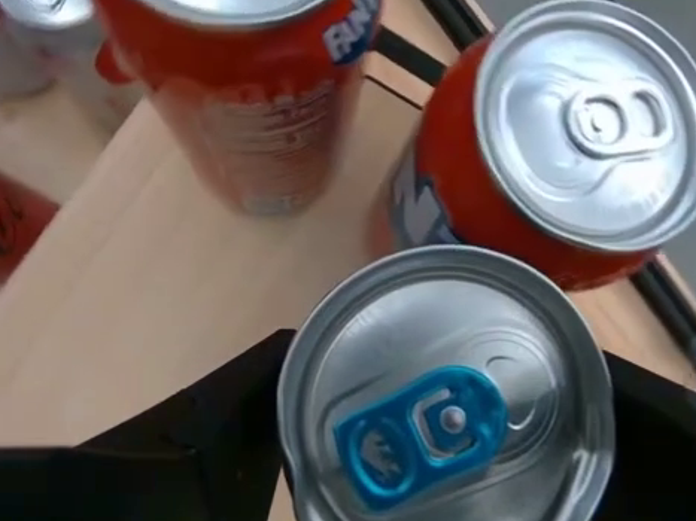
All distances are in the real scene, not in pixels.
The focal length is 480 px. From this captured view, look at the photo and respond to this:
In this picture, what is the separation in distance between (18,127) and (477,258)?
0.376 meters

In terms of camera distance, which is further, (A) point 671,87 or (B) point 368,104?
(B) point 368,104

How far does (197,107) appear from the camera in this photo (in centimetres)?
10.9

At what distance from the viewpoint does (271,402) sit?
0.086m

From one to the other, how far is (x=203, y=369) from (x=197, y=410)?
134 mm

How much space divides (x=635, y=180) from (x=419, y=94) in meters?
0.144

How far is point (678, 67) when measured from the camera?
0.099 m

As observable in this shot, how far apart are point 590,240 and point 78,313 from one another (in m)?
0.186

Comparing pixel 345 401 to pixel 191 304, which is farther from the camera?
pixel 191 304

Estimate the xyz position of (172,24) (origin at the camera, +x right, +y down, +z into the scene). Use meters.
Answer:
(-0.032, -0.043, 0.091)

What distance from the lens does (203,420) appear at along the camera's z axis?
2.61 inches

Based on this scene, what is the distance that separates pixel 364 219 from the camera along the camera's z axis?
0.211 metres

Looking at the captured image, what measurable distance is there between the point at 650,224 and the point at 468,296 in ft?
0.141

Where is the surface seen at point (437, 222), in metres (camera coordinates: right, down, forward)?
(0.021, -0.009, 0.110)

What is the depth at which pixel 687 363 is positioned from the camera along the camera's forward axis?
0.373 metres

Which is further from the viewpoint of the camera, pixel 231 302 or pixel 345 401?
pixel 231 302

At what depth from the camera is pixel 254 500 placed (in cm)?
8.0

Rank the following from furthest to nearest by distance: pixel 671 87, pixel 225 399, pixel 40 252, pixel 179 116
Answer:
pixel 40 252 > pixel 179 116 > pixel 671 87 > pixel 225 399

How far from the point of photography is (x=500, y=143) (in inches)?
3.65

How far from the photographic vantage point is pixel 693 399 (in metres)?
0.067

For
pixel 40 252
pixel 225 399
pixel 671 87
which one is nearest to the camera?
pixel 225 399

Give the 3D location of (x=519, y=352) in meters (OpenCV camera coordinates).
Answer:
(0.029, 0.016, 0.080)
